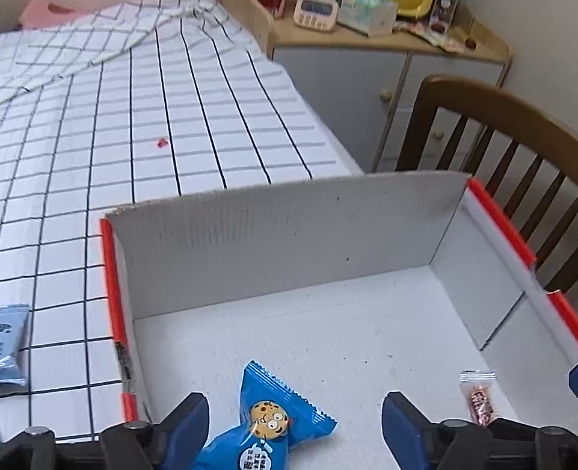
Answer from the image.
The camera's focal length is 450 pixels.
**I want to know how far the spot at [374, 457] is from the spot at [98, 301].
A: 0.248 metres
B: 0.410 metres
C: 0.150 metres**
A

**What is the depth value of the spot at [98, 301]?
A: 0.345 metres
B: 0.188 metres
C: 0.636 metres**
A

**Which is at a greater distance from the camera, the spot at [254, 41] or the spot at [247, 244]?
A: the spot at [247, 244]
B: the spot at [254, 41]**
B

